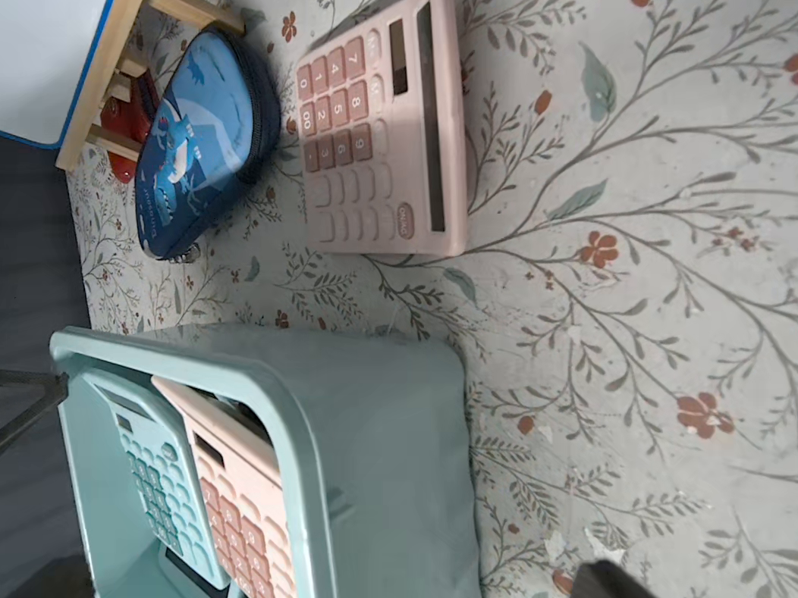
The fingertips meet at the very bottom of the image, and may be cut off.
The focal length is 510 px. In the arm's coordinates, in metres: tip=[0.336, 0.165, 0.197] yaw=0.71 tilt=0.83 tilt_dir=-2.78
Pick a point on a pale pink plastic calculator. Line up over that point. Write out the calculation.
Pale pink plastic calculator: pixel (239, 477)
Spot straight below the gripper: (651, 350)
Error right in the image ≈ -0.144 m
Error up in the image ≈ -0.068 m
Image right, in the arm's axes = (cos(yaw), sin(yaw)) = (cos(0.71), sin(0.71)) = (0.758, 0.652)
Image up, in the arm's axes = (-sin(yaw), cos(yaw)) = (-0.652, 0.758)
Move = error right × image right + error up × image up = -0.144 × (0.758, 0.652) + (-0.068) × (-0.652, 0.758) = (-0.065, -0.145) m
New position = tip + move = (0.336, 0.165) + (-0.065, -0.145) = (0.271, 0.020) m
Length of the move = √((-0.065)² + (-0.145)²) = 0.159 m
Lined up before the move (within 0.02 m)? 0.159 ≥ 0.02, so no
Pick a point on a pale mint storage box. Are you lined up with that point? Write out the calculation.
Pale mint storage box: pixel (355, 404)
Spot straight below the gripper: (651, 350)
Error right in the image ≈ -0.080 m
Error up in the image ≈ -0.017 m
Image right, in the arm's axes = (cos(yaw), sin(yaw)) = (cos(0.71), sin(0.71)) = (0.758, 0.652)
Image up, in the arm's axes = (-sin(yaw), cos(yaw)) = (-0.652, 0.758)
Move = error right × image right + error up × image up = -0.080 × (0.758, 0.652) + (-0.017) × (-0.652, 0.758) = (-0.050, -0.065) m
New position = tip + move = (0.336, 0.165) + (-0.050, -0.065) = (0.286, 0.100) m
Length of the move = √((-0.050)² + (-0.065)²) = 0.082 m
Lined up (within 0.02 m)? 0.082 ≥ 0.02, so no
